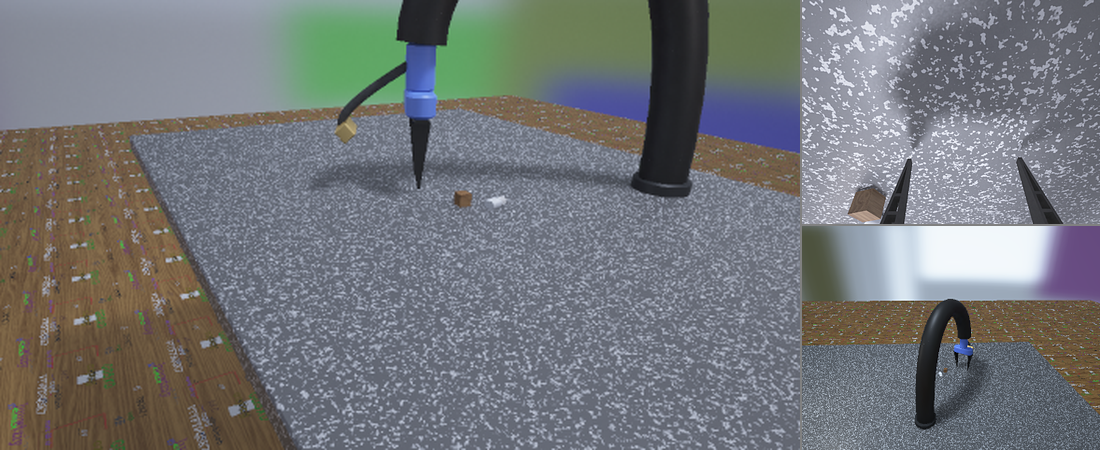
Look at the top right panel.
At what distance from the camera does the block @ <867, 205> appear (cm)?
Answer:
About 15 cm.
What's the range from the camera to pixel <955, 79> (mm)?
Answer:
About 93 mm.
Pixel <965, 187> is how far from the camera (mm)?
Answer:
About 161 mm.
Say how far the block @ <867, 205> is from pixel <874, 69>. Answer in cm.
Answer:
About 12 cm.
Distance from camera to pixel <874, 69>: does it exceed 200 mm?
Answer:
No.
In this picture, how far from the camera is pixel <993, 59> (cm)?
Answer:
About 9 cm.
